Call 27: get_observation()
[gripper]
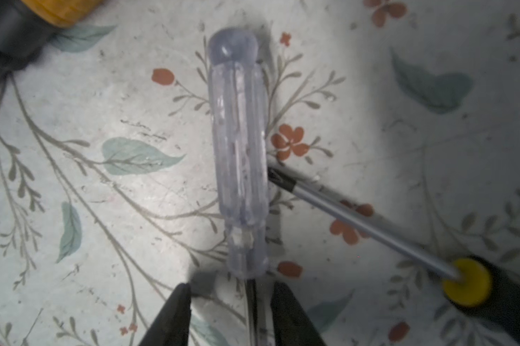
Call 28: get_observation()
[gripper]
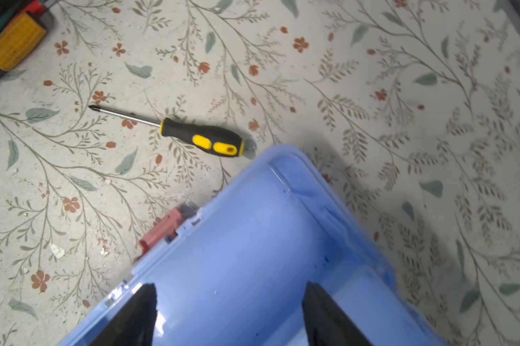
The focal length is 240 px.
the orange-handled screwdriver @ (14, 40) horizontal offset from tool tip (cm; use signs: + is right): -19.7
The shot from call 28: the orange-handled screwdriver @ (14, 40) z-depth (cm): 21.7
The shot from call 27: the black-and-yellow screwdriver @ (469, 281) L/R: right
